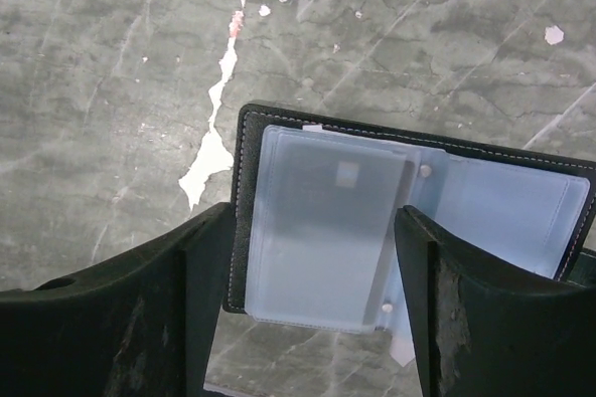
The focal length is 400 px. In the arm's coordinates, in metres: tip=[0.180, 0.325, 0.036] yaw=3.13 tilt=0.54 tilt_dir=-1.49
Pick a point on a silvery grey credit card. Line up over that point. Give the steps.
Silvery grey credit card: at (327, 228)
Where the gripper would land: (324, 189)
Gap right in the picture ≈ 0.001 m
Gap up in the picture ≈ -0.018 m
Picture right, in the arm's axes = (cos(yaw), sin(yaw)) = (cos(3.13), sin(3.13)) = (-1.000, 0.012)
Picture up, in the arm's axes = (-sin(yaw), cos(yaw)) = (-0.012, -1.000)
Move = gap right * picture right + gap up * picture up = 0.001 * (-1.000, 0.012) + (-0.018) * (-0.012, -1.000) = (-0.001, 0.018) m
Goal = tip + move = (0.180, 0.325) + (-0.001, 0.018) = (0.179, 0.343) m
Distance to move = sqrt((-0.001)^2 + 0.018^2) = 0.018 m
Lined up already (within 0.02 m)? 0.018 < 0.02, so yes
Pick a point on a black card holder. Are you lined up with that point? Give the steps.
Black card holder: at (247, 128)
Where the gripper would land: (324, 189)
Gap right in the picture ≈ -0.033 m
Gap up in the picture ≈ 0.025 m
Picture right, in the arm's axes = (cos(yaw), sin(yaw)) = (cos(3.13), sin(3.13)) = (-1.000, 0.012)
Picture up, in the arm's axes = (-sin(yaw), cos(yaw)) = (-0.012, -1.000)
Move = gap right * picture right + gap up * picture up = -0.033 * (-1.000, 0.012) + 0.025 * (-0.012, -1.000) = (0.033, -0.025) m
Goal = tip + move = (0.180, 0.325) + (0.033, -0.025) = (0.213, 0.300) m
Distance to move = sqrt(0.033^2 + (-0.025)^2) = 0.041 m
Lined up (within 0.02 m)? 0.041 >= 0.02, so no
